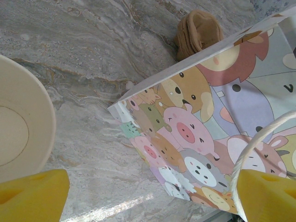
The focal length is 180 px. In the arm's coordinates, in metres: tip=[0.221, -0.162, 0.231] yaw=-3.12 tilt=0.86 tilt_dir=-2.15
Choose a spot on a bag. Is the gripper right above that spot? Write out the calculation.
Bag: at (207, 115)
Where the gripper would land: (74, 162)
Error right in the picture ≈ 0.073 m
Error up in the picture ≈ 0.045 m
Picture right, in the arm's axes = (cos(yaw), sin(yaw)) = (cos(-3.12), sin(-3.12)) = (-1.000, -0.022)
Picture up, in the arm's axes = (-sin(yaw), cos(yaw)) = (0.022, -1.000)
Move = error right × picture right + error up × picture up = 0.073 × (-1.000, -0.022) + 0.045 × (0.022, -1.000) = (-0.072, -0.047) m
Target = tip + move = (0.221, -0.162) + (-0.072, -0.047) = (0.149, -0.209) m
Length of the move = √((-0.072)² + (-0.047)²) = 0.086 m
Lined up (within 0.02 m)? 0.086 ≥ 0.02, so no
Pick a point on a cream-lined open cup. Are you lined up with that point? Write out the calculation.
Cream-lined open cup: at (18, 134)
Where the gripper would land: (74, 162)
Error right in the picture ≈ -0.069 m
Error up in the picture ≈ 0.033 m
Picture right, in the arm's axes = (cos(yaw), sin(yaw)) = (cos(-3.12), sin(-3.12)) = (-1.000, -0.022)
Picture up, in the arm's axes = (-sin(yaw), cos(yaw)) = (0.022, -1.000)
Move = error right × picture right + error up × picture up = -0.069 × (-1.000, -0.022) + 0.033 × (0.022, -1.000) = (0.070, -0.031) m
Target = tip + move = (0.221, -0.162) + (0.070, -0.031) = (0.291, -0.193) m
Length of the move = √(0.070² + (-0.031)²) = 0.077 m
Lined up (within 0.02 m)? 0.077 ≥ 0.02, so no
